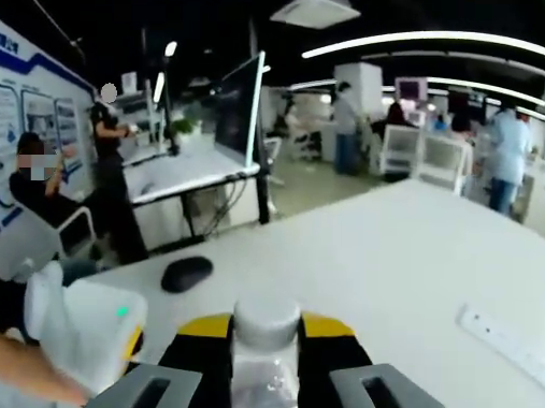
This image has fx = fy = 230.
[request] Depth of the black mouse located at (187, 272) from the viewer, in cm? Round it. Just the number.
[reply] 35
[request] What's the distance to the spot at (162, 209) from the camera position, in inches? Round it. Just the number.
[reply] 62
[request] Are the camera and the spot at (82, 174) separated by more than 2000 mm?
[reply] yes
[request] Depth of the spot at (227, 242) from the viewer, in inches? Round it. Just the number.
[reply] 19
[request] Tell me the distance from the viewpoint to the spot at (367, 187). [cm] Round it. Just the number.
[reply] 288
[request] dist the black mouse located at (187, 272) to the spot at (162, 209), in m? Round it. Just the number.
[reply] 1.41
